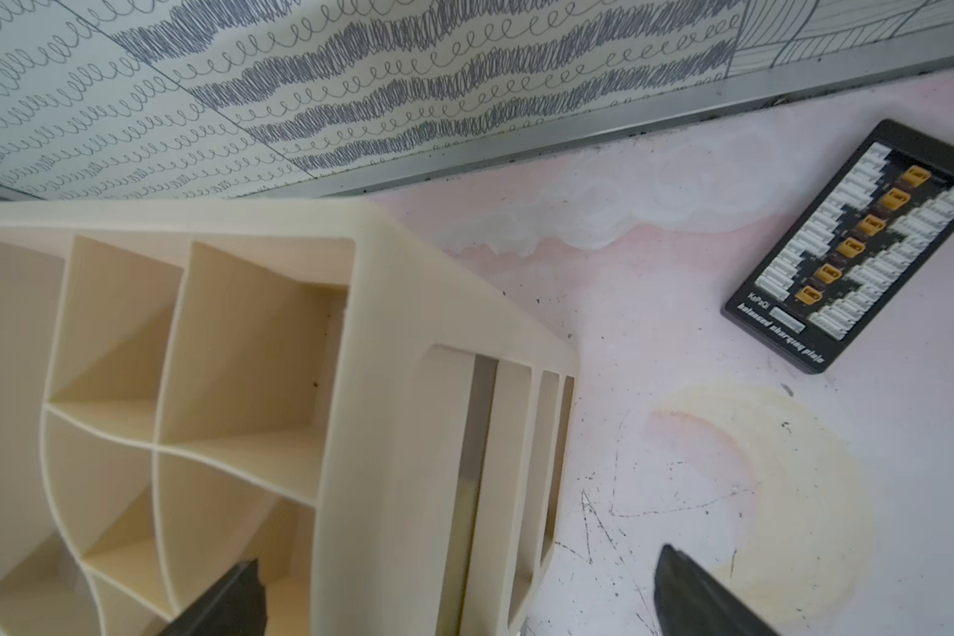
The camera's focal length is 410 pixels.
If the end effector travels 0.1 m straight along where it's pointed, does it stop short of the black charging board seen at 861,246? yes
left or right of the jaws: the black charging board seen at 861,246 right
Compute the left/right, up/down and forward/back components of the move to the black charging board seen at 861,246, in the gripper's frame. 0.249 m right, then 0.026 m up, then 0.192 m forward
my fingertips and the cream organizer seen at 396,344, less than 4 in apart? yes
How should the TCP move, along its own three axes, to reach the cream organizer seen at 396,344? 0.012 m left, then 0.053 m up, then 0.008 m forward
